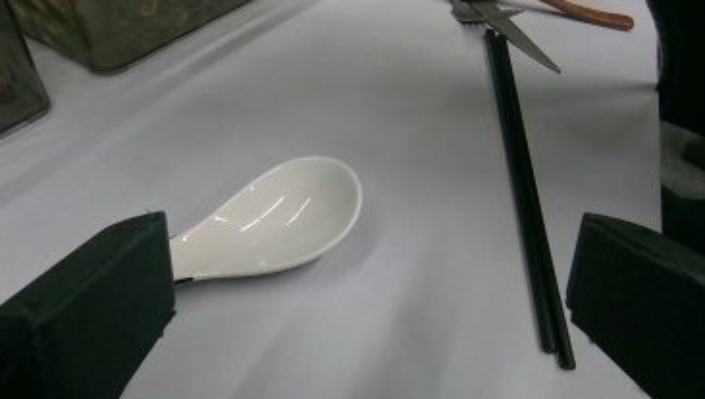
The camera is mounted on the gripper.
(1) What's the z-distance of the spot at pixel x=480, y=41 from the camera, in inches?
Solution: Around 11.9 in.
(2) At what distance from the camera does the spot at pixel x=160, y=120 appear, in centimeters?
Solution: Close to 19.1 cm.
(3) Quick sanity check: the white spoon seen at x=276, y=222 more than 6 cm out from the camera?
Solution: yes
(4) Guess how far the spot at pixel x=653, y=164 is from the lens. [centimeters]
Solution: The camera is 24.0 cm from the spot at pixel x=653, y=164.
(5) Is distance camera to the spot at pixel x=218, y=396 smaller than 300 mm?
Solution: yes
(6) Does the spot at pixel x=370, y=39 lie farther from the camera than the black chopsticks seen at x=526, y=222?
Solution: yes
